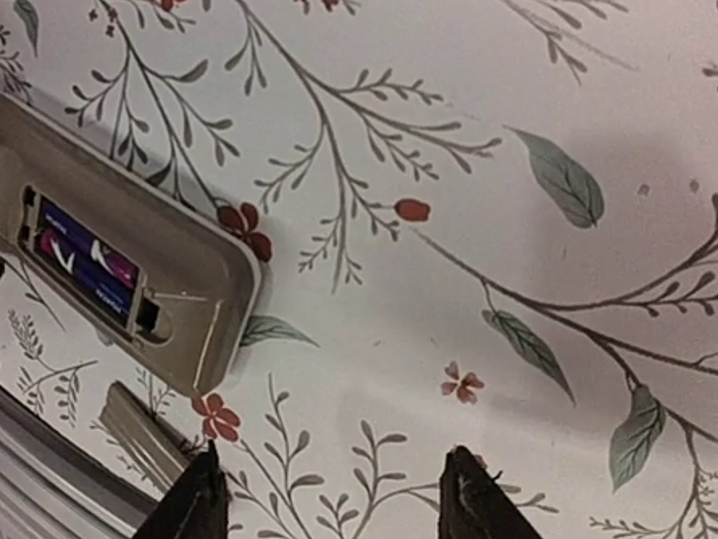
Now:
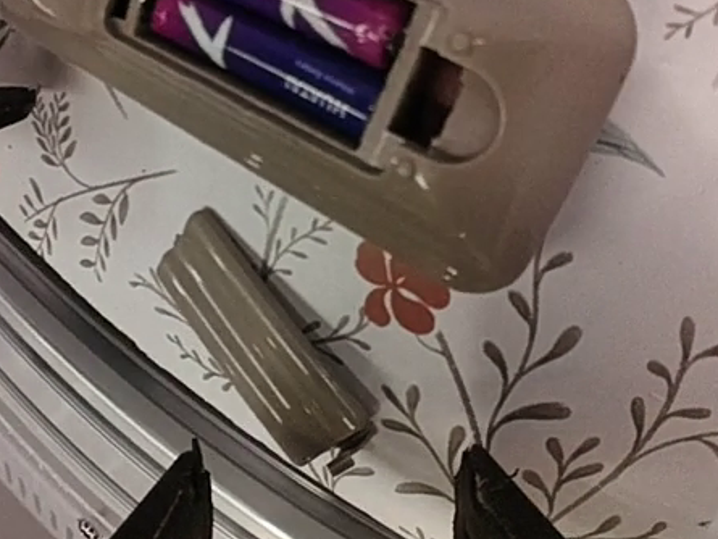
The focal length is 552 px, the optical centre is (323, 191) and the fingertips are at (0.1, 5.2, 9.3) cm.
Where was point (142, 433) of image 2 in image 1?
[118, 520]
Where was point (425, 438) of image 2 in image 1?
[258, 501]
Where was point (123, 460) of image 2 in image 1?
out of view
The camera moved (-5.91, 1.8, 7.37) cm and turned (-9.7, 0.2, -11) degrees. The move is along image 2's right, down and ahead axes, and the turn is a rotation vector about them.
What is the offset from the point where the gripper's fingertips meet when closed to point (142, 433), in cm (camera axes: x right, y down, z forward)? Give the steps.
In image 1: (118, 520)
Lens distortion: too large to triangulate
Depth by eye ≈ 14.5 cm
Right of the camera ≈ -5.3 cm
Down from the camera ≈ 7.1 cm
Offset = (right, down, depth) - fingertips = (-5.3, 7.1, 14.5) - (0.1, 5.2, 9.3) = (-5.4, 1.9, 5.2) cm
Between the fingers? no
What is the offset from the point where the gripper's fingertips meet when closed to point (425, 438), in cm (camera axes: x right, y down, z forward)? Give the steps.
In image 1: (258, 501)
Lens distortion: too large to triangulate
Depth by eye ≈ 10.3 cm
Right of the camera ≈ 2.1 cm
Down from the camera ≈ 5.0 cm
Offset = (right, down, depth) - fingertips = (2.1, 5.0, 10.3) - (0.1, 5.2, 9.3) = (2.0, -0.2, 1.0) cm
Between the fingers? maybe
